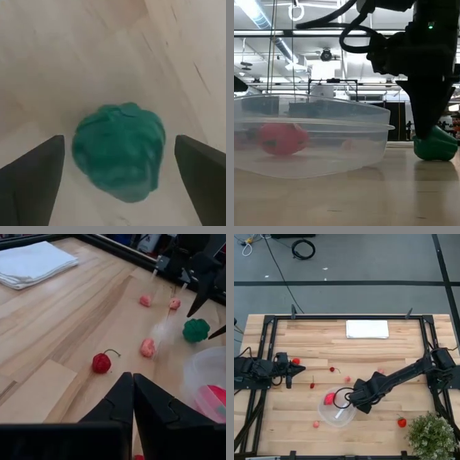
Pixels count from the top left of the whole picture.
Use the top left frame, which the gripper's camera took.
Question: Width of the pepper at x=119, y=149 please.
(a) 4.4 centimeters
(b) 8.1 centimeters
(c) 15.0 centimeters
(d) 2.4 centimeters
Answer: a

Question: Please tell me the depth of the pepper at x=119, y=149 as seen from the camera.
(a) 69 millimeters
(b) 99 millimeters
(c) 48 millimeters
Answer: b

